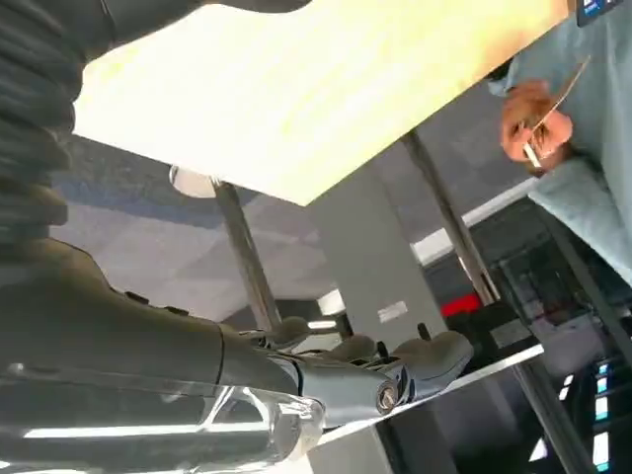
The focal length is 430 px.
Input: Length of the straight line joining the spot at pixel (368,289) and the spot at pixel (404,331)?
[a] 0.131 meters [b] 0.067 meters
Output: a
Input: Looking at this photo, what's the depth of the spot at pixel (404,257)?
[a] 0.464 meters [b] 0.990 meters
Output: b
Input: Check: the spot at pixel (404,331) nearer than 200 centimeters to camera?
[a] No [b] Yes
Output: b
